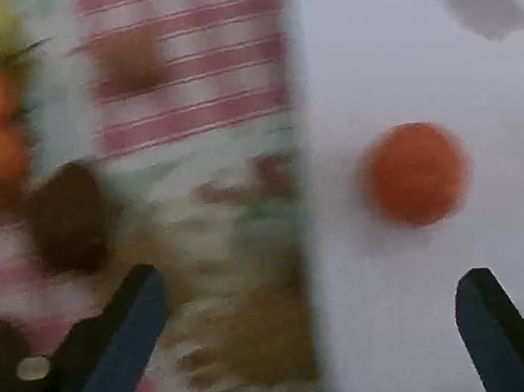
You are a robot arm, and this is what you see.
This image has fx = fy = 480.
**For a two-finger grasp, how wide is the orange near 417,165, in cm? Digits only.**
3.9

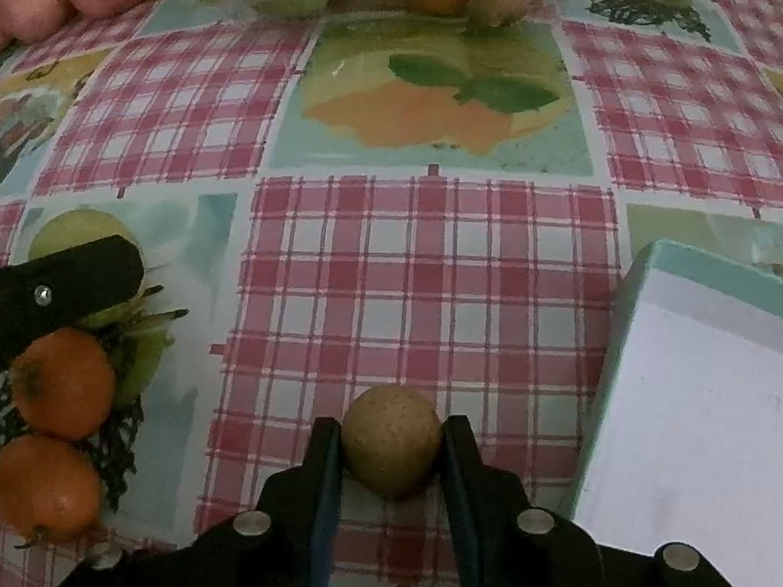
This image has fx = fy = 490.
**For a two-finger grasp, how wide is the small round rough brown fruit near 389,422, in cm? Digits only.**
2.3

